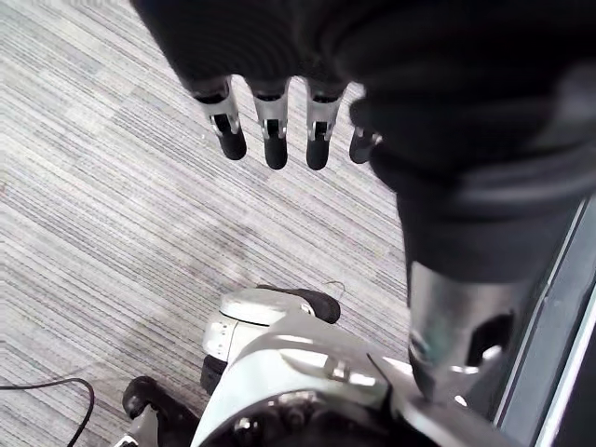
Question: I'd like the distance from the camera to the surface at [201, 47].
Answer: 8 centimetres.

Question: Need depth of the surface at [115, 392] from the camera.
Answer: 49 centimetres.

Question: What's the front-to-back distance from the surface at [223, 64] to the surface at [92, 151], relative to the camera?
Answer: 46 centimetres.

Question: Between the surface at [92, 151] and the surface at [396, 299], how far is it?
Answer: 67 centimetres.

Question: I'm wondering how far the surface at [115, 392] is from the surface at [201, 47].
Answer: 61 centimetres.

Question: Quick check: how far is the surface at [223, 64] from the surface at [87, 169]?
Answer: 61 centimetres.

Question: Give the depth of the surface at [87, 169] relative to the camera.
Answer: 54 centimetres.

